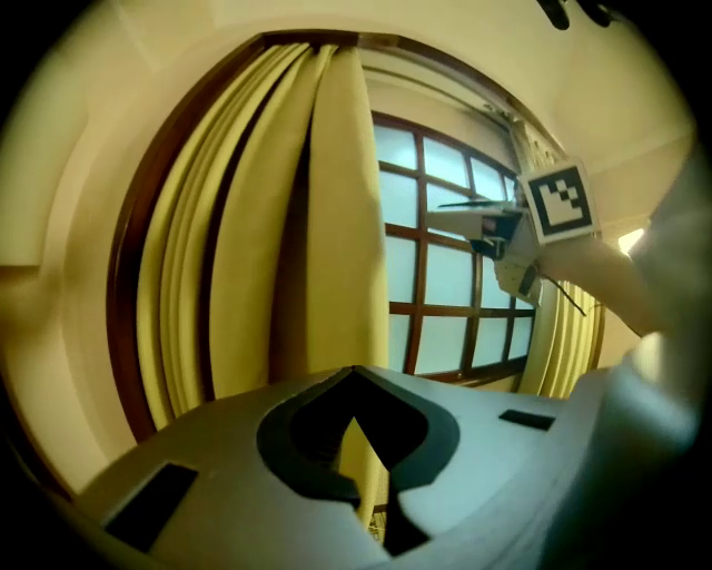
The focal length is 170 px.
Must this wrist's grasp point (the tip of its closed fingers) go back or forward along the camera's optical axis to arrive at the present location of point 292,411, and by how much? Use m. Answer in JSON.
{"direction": "back", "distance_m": 0.054}

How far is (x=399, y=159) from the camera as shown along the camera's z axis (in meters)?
0.581

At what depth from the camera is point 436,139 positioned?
0.608 m

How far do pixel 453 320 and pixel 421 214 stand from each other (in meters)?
0.414

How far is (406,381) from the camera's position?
8.1 cm

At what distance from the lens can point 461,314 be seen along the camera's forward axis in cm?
57.8

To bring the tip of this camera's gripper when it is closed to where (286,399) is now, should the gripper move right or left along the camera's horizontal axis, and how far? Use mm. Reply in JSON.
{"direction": "left", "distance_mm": 39}

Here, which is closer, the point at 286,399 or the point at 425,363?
the point at 286,399

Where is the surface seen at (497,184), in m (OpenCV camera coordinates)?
(0.768, -0.521, 0.660)

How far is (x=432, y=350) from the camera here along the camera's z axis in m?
0.555

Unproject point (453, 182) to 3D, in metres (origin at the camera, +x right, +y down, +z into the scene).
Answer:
(0.435, -0.438, 0.613)

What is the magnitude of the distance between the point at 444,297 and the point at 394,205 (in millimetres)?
385

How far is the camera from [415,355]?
53.5cm

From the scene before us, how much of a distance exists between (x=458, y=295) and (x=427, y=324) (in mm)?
175

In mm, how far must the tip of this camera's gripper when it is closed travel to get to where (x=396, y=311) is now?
444

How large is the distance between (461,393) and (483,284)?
73.6 cm

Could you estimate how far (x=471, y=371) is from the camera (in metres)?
0.578

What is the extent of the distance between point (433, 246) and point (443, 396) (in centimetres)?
59.4

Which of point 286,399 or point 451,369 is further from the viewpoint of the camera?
point 451,369

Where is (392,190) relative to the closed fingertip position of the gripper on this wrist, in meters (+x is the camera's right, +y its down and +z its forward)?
(0.132, -0.389, 0.461)

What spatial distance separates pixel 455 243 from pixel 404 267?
0.249 metres

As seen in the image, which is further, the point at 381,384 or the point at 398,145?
the point at 398,145

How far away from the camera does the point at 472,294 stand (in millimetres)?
593

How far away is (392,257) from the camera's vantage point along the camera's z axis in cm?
54.6

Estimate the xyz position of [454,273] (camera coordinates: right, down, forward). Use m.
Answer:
(0.380, -0.030, 0.583)
